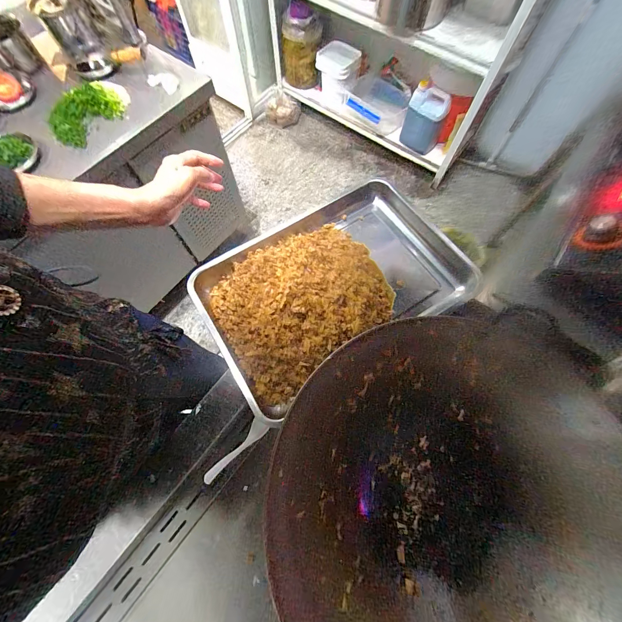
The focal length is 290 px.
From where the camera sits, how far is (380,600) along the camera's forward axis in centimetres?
41.9

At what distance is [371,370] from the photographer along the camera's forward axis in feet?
1.599

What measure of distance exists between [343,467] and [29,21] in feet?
4.687

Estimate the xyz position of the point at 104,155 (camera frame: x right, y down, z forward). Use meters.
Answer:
(-0.555, -0.416, 0.776)

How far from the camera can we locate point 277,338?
0.495 meters

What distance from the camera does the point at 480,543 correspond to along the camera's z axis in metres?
0.446

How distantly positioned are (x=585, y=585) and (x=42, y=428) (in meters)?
0.717

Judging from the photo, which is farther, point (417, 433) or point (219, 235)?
point (219, 235)

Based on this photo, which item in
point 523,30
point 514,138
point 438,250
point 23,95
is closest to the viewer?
point 438,250

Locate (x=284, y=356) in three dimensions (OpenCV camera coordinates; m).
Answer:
(-0.046, 0.078, 0.498)

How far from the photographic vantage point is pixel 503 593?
1.319 ft

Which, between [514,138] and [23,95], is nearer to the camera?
[23,95]

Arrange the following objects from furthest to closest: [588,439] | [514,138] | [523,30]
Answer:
1. [514,138]
2. [523,30]
3. [588,439]

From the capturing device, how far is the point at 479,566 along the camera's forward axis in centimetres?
42.9

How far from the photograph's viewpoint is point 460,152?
168.7 centimetres

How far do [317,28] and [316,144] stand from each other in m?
0.509

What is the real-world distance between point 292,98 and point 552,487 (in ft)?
6.847

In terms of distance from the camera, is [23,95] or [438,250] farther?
[23,95]

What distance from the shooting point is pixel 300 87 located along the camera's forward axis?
1722 mm

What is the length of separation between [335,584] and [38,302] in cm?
57.5

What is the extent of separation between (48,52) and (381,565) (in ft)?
4.918

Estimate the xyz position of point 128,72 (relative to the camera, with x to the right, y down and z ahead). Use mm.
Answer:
(-538, -701, 851)

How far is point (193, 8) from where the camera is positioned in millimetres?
1611
